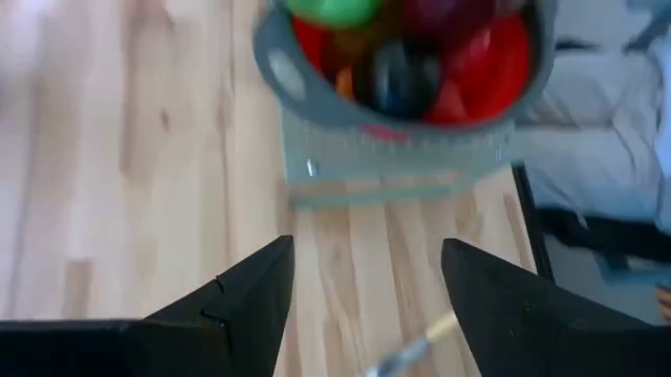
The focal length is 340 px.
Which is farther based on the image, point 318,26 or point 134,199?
point 134,199

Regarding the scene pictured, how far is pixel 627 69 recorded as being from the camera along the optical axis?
28.56 inches

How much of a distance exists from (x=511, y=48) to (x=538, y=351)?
258mm

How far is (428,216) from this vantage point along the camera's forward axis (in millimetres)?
425

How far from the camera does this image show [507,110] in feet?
0.726

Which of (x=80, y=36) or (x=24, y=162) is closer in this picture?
(x=24, y=162)

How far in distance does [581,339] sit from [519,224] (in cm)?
43.5

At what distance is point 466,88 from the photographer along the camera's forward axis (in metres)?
0.251

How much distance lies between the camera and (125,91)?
0.414 m

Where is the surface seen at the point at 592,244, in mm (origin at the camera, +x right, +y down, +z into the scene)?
(529, 110, 698)

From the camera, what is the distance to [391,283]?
397 millimetres

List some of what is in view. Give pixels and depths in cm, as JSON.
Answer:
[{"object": "bowl", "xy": [275, 63], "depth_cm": 21.0}]

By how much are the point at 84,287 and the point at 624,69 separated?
1.028 m

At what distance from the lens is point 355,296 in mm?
387

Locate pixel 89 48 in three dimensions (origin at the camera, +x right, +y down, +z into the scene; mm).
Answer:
(-313, -180, 422)

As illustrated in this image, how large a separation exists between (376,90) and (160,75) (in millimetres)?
339

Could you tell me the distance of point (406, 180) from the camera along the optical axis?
0.434 metres

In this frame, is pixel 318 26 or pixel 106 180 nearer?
pixel 318 26
